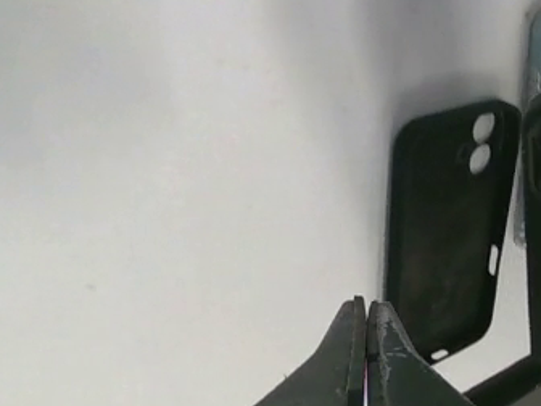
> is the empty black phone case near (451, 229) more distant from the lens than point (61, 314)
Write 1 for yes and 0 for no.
1
